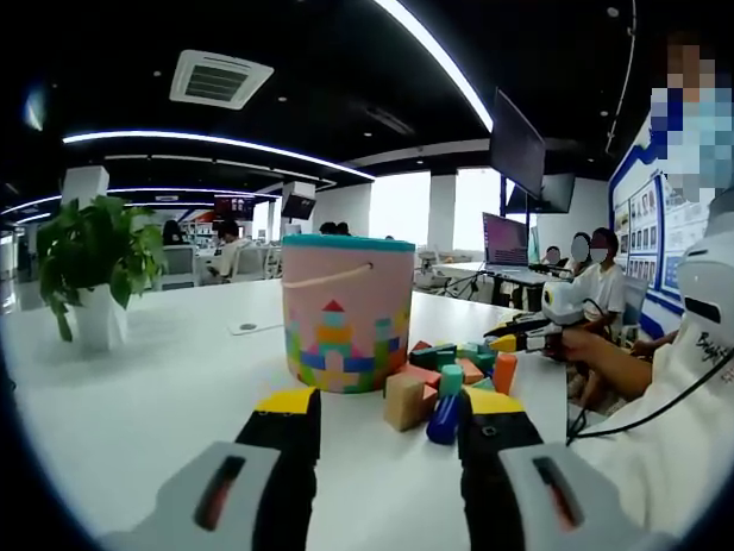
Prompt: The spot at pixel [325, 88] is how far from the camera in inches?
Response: 97.5in

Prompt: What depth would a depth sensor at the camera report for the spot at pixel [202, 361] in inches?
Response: 13.4in

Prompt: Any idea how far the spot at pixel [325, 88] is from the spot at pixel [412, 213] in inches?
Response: 134.2in

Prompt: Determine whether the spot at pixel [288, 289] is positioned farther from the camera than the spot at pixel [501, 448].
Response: Yes

